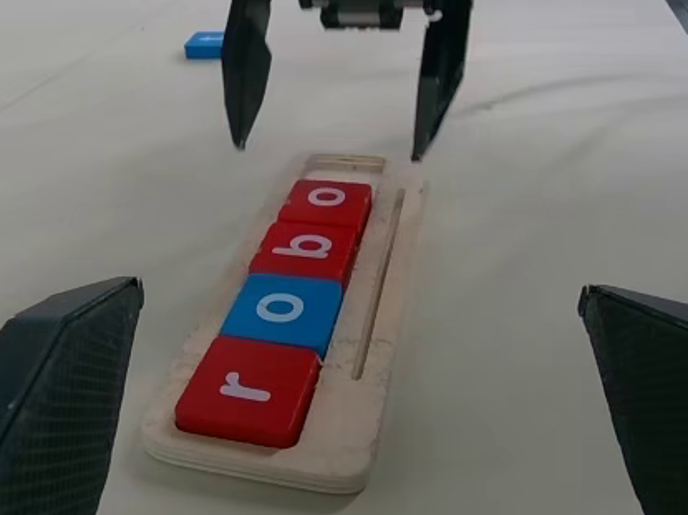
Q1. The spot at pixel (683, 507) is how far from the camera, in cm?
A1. Looks like 7.6 cm.

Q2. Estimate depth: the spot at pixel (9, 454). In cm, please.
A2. Depth: 5.9 cm.

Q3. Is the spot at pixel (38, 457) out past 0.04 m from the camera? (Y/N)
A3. Y.

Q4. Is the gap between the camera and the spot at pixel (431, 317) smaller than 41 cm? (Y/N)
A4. Y.

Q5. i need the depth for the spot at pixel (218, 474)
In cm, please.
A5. 15.6 cm.

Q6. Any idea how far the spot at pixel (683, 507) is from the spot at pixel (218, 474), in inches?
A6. Just about 4.3 in.

